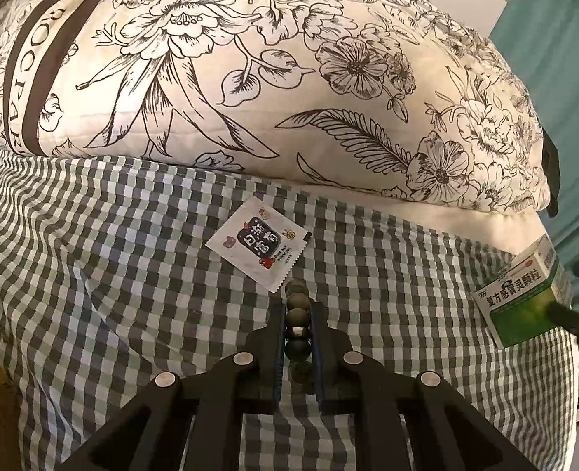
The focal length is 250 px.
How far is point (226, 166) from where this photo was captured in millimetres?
218

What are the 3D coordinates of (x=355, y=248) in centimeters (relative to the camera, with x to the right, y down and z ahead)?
(5.9, 1.1, 22.1)

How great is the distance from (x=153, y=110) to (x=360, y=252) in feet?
0.714

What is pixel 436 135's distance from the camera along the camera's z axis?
229 millimetres

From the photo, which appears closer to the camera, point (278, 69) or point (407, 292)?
point (278, 69)

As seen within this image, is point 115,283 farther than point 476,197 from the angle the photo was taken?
No

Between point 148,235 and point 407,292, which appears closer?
point 148,235

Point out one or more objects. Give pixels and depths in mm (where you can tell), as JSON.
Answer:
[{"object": "large floral pillow", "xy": [284, 65], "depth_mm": 180}, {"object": "teal curtain", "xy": [573, 107]}, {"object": "flat white sachet", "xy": [259, 247], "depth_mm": 198}, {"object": "checked bedsheet", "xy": [140, 293], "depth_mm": 157}]

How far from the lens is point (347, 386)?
6.5 centimetres

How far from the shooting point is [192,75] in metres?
0.170

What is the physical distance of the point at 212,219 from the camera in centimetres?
20.2

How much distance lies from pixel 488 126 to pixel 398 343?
12.25 inches

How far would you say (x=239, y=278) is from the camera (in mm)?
182

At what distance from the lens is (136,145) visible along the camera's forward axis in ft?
0.606

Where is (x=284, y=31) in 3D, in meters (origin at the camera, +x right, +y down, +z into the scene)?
(-0.005, -0.182, 0.173)

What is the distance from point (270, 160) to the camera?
0.702ft

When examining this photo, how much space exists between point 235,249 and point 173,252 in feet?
0.160

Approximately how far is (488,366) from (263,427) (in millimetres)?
229
